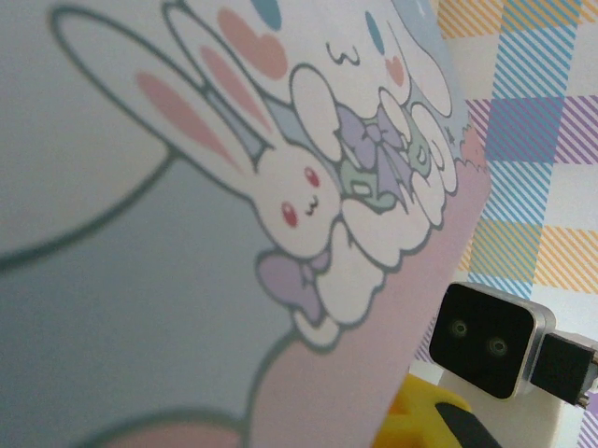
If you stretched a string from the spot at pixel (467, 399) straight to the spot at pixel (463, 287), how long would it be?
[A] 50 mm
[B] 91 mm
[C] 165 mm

A

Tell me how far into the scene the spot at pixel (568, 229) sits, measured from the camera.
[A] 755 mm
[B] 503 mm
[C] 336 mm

B

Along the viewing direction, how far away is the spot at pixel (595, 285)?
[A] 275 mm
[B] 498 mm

B

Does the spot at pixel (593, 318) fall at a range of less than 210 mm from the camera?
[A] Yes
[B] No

B

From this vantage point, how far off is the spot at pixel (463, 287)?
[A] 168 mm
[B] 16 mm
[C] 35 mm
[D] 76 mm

A

